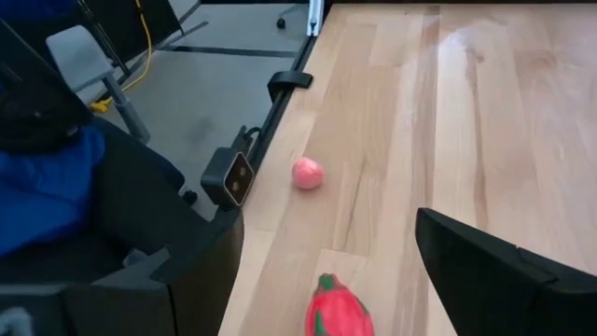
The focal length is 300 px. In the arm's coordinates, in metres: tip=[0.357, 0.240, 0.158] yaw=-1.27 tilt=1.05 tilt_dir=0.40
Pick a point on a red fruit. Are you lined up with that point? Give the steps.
Red fruit: pixel (338, 313)
Where the gripper would land if it went straight down: (345, 309)
Offset right in the picture ≈ -0.005 m
Offset up in the picture ≈ -0.002 m
Picture right, in the arm's axes = (cos(yaw), sin(yaw)) = (cos(-1.27), sin(-1.27)) = (0.296, -0.955)
Picture up, in the arm's axes = (-sin(yaw), cos(yaw)) = (0.955, 0.296)
Move = offset right · picture right + offset up · picture up = -0.005 · (0.296, -0.955) + (-0.002) · (0.955, 0.296) = (-0.003, 0.004) m
New position = tip + move = (0.357, 0.240) + (-0.003, 0.004) = (0.354, 0.244) m
Length of the move = √((-0.003)² + 0.004²) = 0.005 m
Lined up (within 0.02 m)? 0.005 < 0.02, so yes
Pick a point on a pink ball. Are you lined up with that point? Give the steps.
Pink ball: pixel (306, 173)
Where the gripper would land if it went straight down: (345, 309)
Offset right in the picture ≈ -0.027 m
Offset up in the picture ≈ 0.133 m
Picture right, in the arm's axes = (cos(yaw), sin(yaw)) = (cos(-1.27), sin(-1.27)) = (0.296, -0.955)
Picture up, in the arm's axes = (-sin(yaw), cos(yaw)) = (0.955, 0.296)
Move = offset right · picture right + offset up · picture up = -0.027 · (0.296, -0.955) + 0.133 · (0.955, 0.296) = (0.119, 0.065) m
New position = tip + move = (0.357, 0.240) + (0.119, 0.065) = (0.476, 0.305) m
Length of the move = √(0.119² + 0.065²) = 0.136 m
Lined up (within 0.02 m)? 0.136 ≥ 0.02, so no
